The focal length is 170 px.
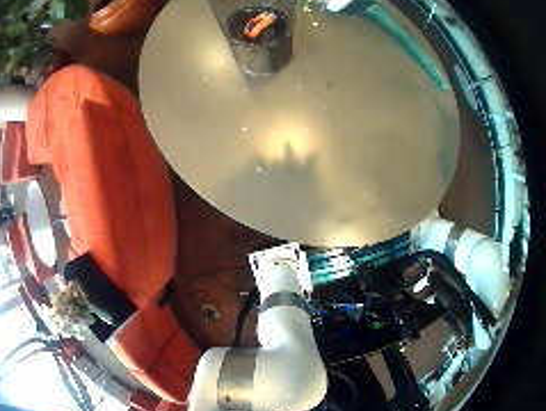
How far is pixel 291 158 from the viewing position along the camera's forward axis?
1.059 feet

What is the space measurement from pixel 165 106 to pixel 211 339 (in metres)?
1.751

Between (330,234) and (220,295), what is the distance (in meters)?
1.117

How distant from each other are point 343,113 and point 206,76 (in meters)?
0.285

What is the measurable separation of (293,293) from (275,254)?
119mm

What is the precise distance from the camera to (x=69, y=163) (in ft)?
1.308

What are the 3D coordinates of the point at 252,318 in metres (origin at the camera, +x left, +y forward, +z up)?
(0.113, 1.155, -0.864)

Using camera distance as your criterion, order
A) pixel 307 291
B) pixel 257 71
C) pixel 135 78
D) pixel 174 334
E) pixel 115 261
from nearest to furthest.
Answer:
pixel 257 71
pixel 307 291
pixel 115 261
pixel 135 78
pixel 174 334

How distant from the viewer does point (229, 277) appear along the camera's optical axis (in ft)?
3.647

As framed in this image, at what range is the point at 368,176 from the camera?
0.331 metres

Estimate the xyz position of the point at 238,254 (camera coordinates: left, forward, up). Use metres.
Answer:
(0.215, 1.082, -0.325)

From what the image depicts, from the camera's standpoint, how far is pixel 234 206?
1.097ft

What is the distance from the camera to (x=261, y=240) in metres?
1.061

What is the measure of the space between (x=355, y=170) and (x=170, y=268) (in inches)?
45.11

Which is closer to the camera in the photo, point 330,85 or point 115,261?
point 330,85

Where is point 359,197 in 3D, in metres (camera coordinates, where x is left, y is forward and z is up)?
(-0.173, 0.336, 0.016)

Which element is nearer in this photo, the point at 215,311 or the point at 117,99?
the point at 117,99

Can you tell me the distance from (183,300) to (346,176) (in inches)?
56.72

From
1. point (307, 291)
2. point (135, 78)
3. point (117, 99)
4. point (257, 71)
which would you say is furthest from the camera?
point (135, 78)

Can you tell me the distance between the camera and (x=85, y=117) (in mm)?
377

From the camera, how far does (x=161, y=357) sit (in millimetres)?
833

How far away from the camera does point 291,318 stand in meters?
0.237

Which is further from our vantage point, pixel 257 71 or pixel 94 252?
pixel 94 252
